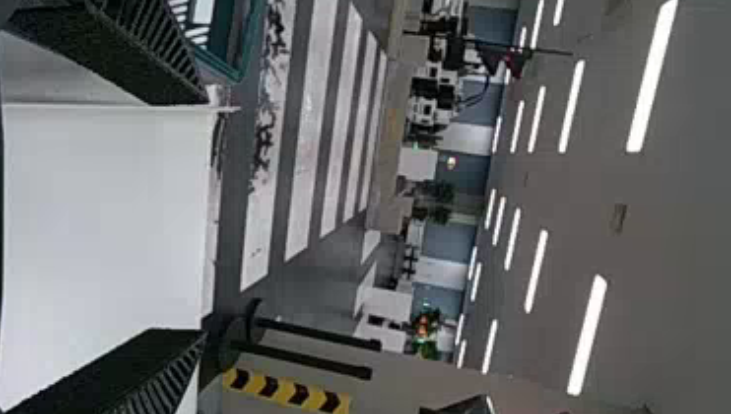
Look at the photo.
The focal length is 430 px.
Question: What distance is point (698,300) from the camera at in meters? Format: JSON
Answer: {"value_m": 2.54}

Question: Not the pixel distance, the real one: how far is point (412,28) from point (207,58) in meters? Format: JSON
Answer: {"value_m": 6.82}

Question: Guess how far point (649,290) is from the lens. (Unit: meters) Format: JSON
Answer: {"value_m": 3.12}

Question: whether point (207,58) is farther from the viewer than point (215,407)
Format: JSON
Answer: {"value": false}

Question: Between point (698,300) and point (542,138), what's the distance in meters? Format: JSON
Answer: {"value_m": 5.45}

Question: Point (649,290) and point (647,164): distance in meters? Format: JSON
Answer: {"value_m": 1.06}

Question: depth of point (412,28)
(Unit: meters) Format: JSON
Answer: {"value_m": 6.57}

